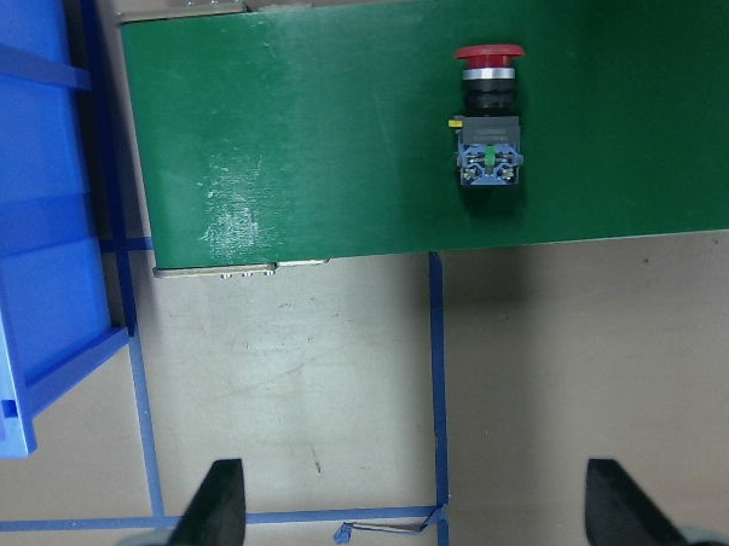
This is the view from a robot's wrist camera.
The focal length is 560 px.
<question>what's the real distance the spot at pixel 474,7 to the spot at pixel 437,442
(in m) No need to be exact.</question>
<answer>Around 0.33m.</answer>
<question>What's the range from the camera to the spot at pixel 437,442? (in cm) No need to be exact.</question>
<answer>Around 46cm.</answer>
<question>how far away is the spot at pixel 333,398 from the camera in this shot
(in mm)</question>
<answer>Around 456mm.</answer>
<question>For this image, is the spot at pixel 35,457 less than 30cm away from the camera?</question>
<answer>No.</answer>
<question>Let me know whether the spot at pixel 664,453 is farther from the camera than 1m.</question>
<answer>No.</answer>
